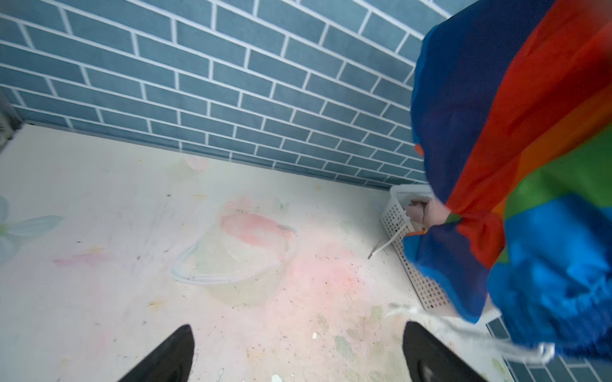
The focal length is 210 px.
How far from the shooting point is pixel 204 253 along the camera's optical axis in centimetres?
42.3

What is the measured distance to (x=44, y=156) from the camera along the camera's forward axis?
1.320ft

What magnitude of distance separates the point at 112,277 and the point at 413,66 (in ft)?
2.266

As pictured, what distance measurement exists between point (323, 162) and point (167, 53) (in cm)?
44.0

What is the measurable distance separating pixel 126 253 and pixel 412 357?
1.477 feet

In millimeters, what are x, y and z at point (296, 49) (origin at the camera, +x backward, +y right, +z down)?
(-415, -5, -285)

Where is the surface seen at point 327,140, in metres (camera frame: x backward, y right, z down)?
(-0.601, 0.080, -0.174)

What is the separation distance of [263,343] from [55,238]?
37.8 cm

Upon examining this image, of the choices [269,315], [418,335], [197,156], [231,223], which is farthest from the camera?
[197,156]

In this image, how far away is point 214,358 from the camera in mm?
346

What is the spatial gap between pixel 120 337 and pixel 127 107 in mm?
419

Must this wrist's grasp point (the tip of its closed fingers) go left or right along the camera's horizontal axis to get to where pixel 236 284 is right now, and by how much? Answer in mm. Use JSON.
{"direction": "left", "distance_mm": 120}

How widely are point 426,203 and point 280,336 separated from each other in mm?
509

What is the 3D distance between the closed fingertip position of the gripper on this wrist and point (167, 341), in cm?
5.1

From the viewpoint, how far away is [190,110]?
483 millimetres

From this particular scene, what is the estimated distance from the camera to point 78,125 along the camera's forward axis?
1.572 feet

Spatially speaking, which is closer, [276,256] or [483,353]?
[276,256]

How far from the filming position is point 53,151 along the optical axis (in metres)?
0.412

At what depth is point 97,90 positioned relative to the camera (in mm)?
426

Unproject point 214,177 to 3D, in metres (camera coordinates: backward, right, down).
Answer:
(-0.526, -0.207, -0.068)

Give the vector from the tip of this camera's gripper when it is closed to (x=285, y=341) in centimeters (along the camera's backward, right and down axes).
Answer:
(-30.5, -2.3, 18.3)

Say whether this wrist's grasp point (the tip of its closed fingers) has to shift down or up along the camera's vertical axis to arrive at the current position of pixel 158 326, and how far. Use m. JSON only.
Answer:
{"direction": "down", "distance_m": 0.126}

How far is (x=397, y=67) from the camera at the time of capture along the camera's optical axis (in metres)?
0.466

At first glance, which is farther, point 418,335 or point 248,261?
point 248,261

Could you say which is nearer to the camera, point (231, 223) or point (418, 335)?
point (418, 335)

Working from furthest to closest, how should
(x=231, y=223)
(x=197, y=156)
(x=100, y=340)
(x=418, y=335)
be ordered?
(x=197, y=156)
(x=231, y=223)
(x=100, y=340)
(x=418, y=335)

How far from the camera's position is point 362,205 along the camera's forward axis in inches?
27.06
